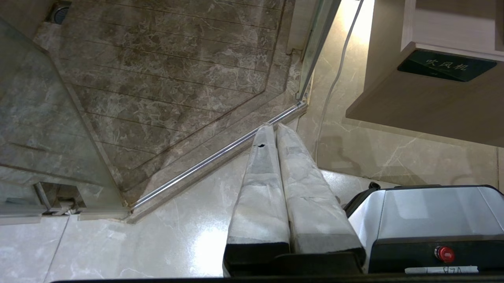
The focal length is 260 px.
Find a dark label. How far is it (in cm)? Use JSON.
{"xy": [447, 65], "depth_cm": 30.6}
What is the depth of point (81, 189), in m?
0.474
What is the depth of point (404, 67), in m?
0.328
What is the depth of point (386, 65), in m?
0.386
